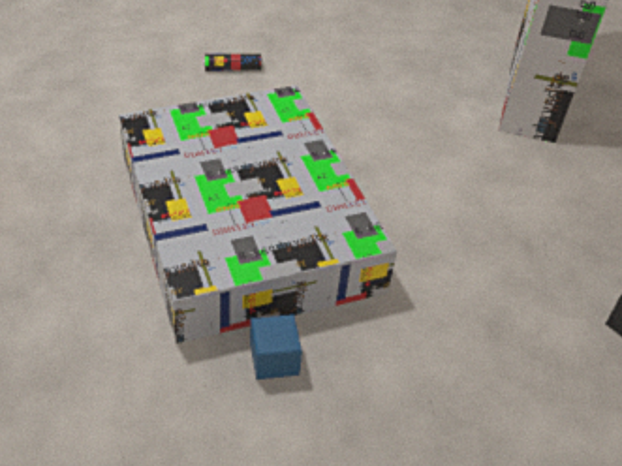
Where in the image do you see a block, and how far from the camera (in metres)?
(275, 346), 0.613 metres

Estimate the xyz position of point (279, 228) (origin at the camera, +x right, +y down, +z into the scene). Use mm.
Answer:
(-29, -4, 671)

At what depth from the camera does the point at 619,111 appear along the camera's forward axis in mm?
927

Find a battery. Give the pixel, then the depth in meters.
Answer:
(233, 62), 0.916 meters

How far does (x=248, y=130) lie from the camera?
76.1cm

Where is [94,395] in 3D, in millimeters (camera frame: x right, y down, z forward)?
(-173, 129, 609)

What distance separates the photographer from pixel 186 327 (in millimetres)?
638

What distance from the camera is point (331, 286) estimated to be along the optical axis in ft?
2.191

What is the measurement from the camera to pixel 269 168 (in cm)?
72.4

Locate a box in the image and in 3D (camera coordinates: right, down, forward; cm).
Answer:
(250, 211), at (-5.5, -1.9, 68.3)

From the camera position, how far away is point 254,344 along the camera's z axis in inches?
24.35

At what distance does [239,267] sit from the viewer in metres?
0.636

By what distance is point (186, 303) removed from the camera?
61.5cm
